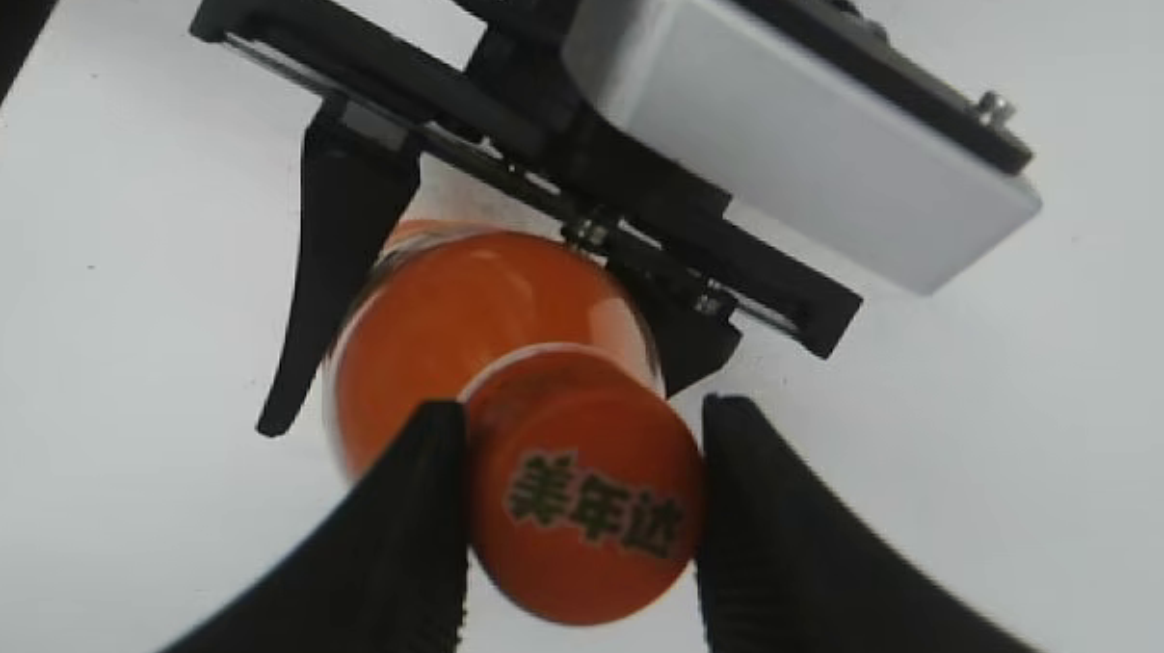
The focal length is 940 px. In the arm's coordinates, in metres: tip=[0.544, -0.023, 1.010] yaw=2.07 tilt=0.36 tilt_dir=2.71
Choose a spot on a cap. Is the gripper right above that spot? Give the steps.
Cap: pixel (590, 515)
Going straight down, the gripper lands at: (588, 475)
Offset right in the image ≈ -0.004 m
Offset up in the image ≈ 0.000 m
Image right, in the arm's axes = (cos(yaw), sin(yaw)) = (cos(2.07), sin(2.07)) = (-0.479, 0.878)
Image up, in the arm's axes = (-sin(yaw), cos(yaw)) = (-0.878, -0.479)
Move = offset right * image right + offset up * image up = -0.004 * (-0.479, 0.878) + 0.000 * (-0.878, -0.479) = (0.002, -0.004) m
Goal = tip + move = (0.544, -0.023) + (0.002, -0.004) = (0.546, -0.027) m
Distance to move = sqrt(0.002^2 + (-0.004)^2) = 0.004 m
Lined up (within 0.02 m)? 0.004 < 0.02, so yes
